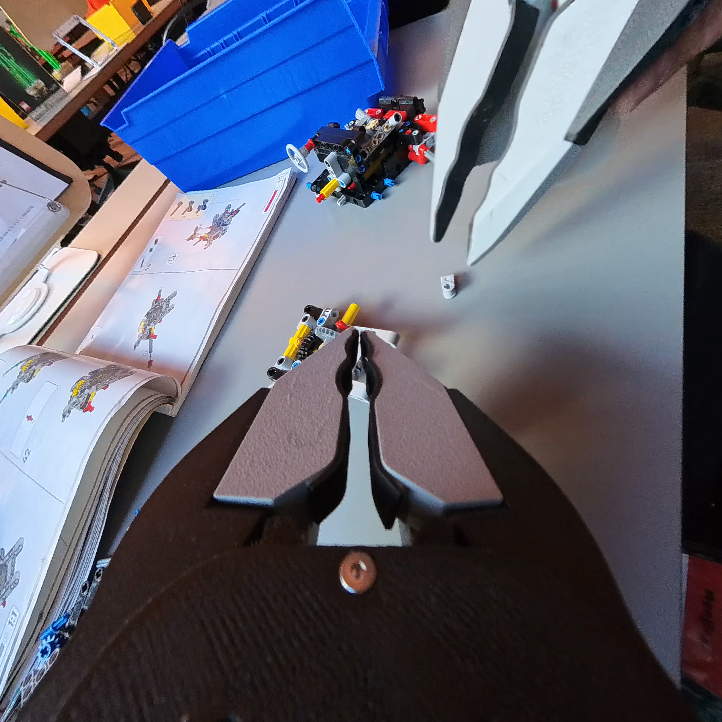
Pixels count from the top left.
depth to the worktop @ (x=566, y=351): 6.0 inches
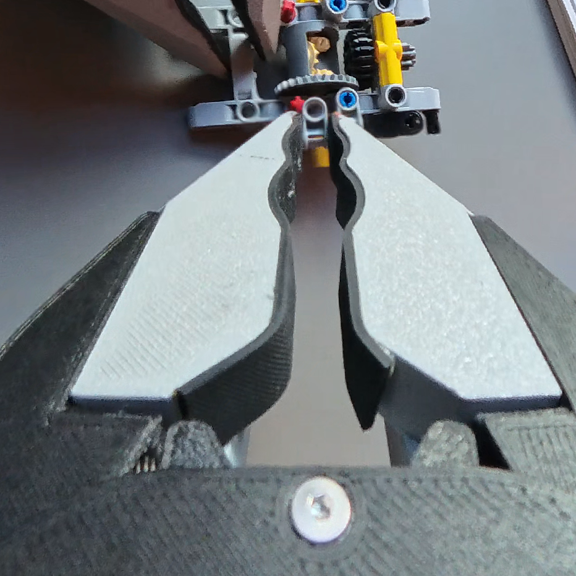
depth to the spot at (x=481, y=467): 2.6 inches
